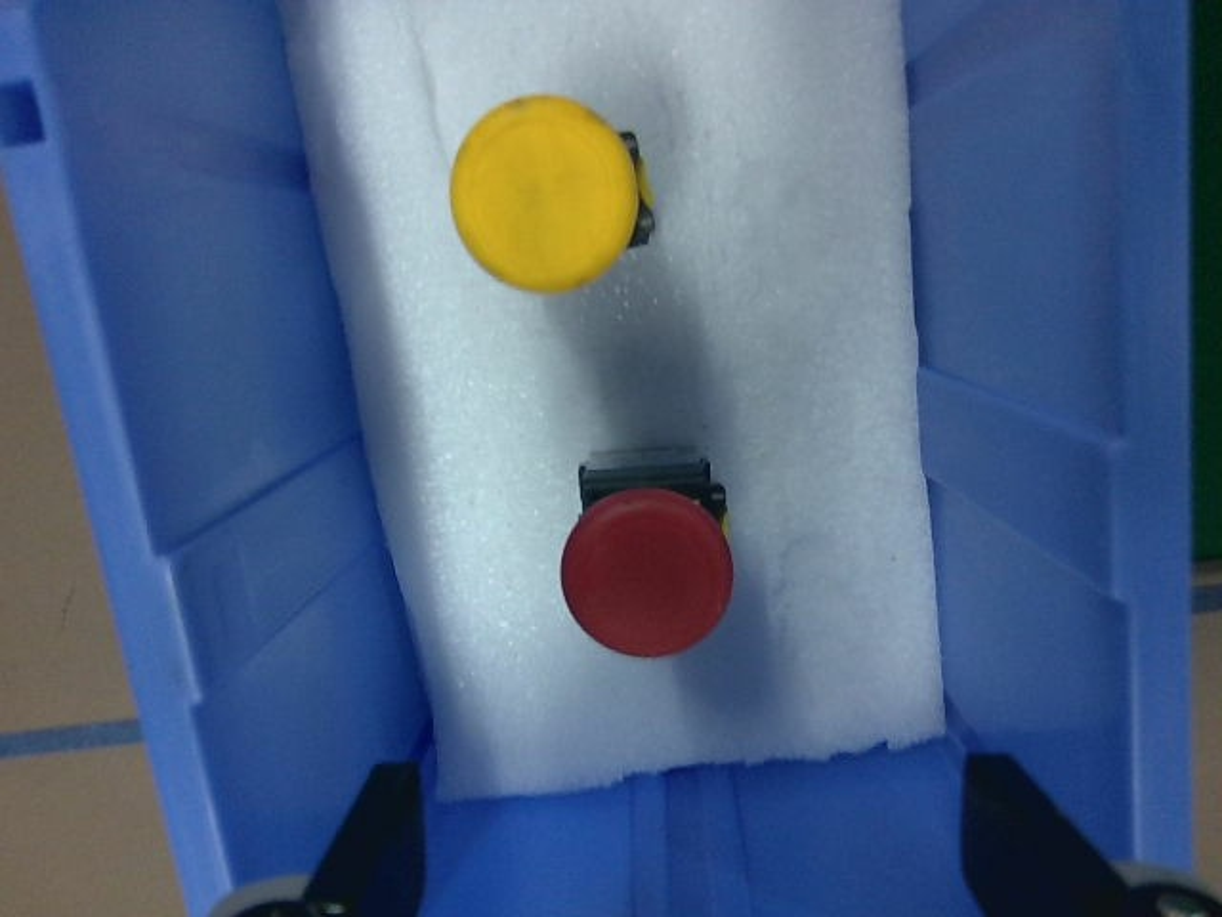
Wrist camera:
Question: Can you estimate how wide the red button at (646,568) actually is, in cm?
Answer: Roughly 3.7 centimetres

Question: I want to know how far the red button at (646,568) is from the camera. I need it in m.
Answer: Roughly 0.193 metres

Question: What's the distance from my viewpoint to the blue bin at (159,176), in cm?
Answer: Roughly 18.1 centimetres

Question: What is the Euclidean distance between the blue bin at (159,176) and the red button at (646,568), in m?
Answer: Roughly 0.130 metres

